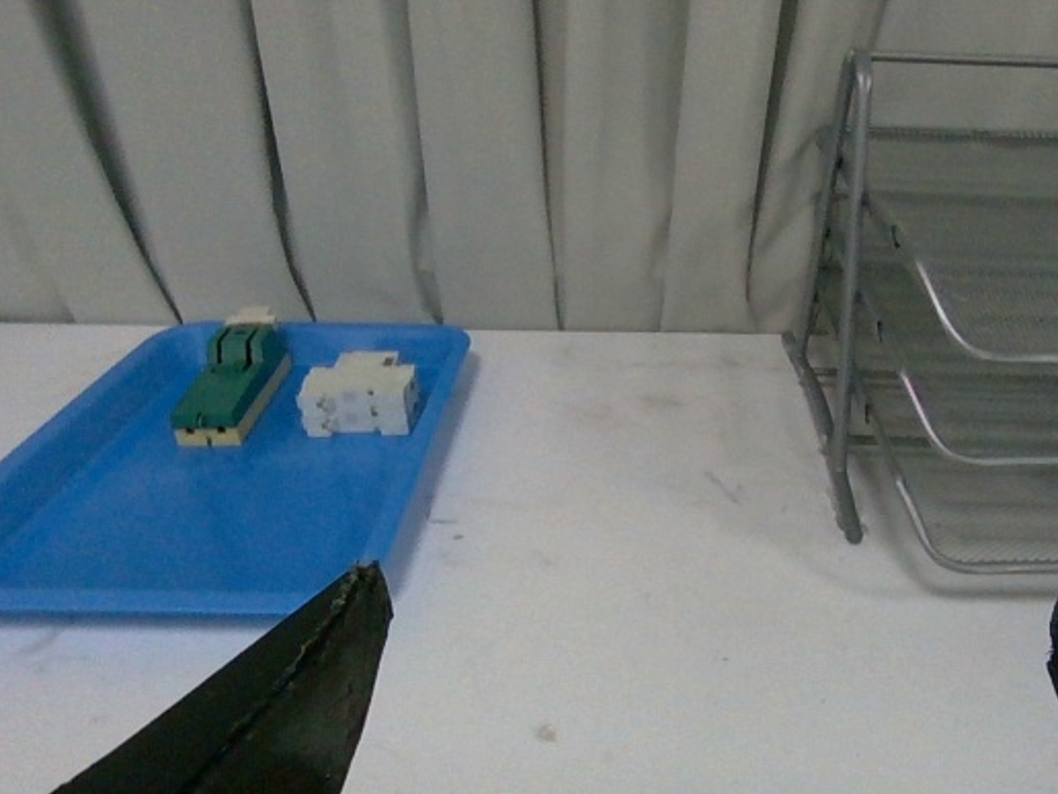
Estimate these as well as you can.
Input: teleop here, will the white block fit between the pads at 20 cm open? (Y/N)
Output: Y.
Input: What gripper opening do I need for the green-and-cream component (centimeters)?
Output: About 5.7 cm.
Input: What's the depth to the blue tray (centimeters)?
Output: About 52.5 cm.
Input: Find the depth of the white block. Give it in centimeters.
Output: About 59.1 cm.
